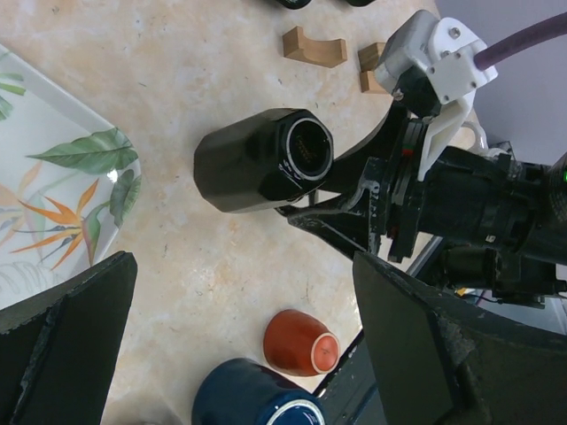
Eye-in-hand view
In image terms, is the needed movement of the leaf-print tray at pixel (0, 172) to the left or to the right to align it with the gripper?
Right.
Pretend the robot grabs the orange mug at pixel (300, 344) and brings it to the leaf-print tray at pixel (0, 172). Does the gripper carry it left or right in the frame?
Left.
If you start at the leaf-print tray at pixel (0, 172) and move toward the orange mug at pixel (300, 344) in the picture, do you go down or up?
Down.
Looking at this image, if the gripper moves 20 cm forward, will the fingertips travel beyond the leaf-print tray at pixel (0, 172)? (yes/no)
Yes.
